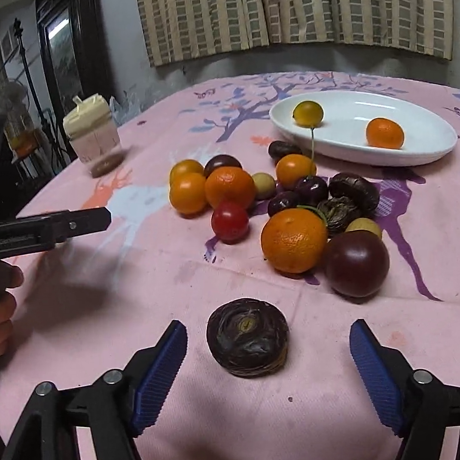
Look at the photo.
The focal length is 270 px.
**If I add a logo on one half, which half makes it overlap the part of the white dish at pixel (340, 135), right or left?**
right

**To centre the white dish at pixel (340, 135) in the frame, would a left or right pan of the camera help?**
right

